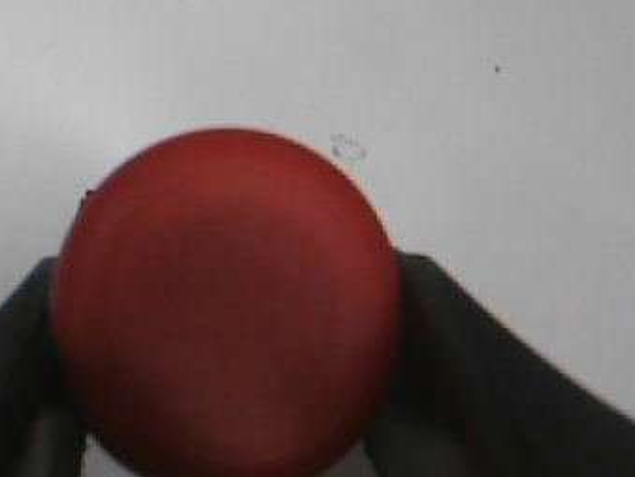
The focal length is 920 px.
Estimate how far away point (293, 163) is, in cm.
10.7
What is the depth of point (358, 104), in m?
0.228
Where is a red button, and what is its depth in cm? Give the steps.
Location: (227, 287)
Endpoints: (53, 312), (398, 312)
Span in the image = 398 - 53 = 345 px
Actual span ≈ 3.9 cm
Depth = focal length × actual span / span in the image = 920 × 3.9 / 345 = 10.4 cm
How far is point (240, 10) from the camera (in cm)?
22.5
